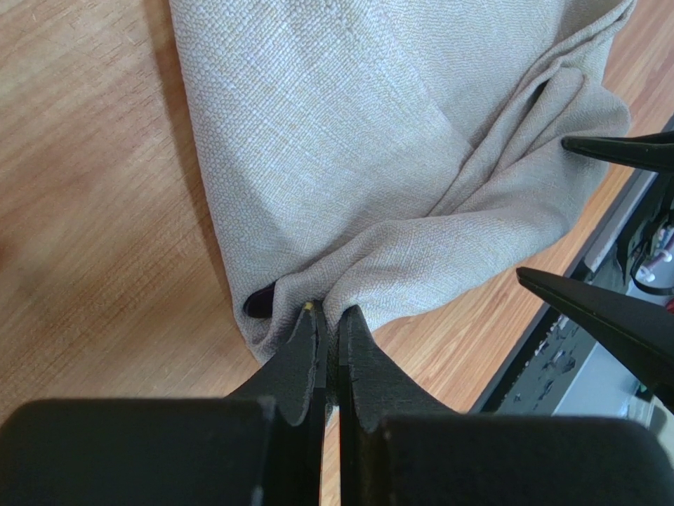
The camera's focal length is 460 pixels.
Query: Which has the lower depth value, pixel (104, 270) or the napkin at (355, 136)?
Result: pixel (104, 270)
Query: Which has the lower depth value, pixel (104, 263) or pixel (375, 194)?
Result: pixel (104, 263)
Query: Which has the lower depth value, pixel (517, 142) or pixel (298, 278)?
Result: pixel (298, 278)
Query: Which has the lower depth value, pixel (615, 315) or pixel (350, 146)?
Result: pixel (350, 146)
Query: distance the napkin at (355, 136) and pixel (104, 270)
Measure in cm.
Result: approx. 8.4 cm
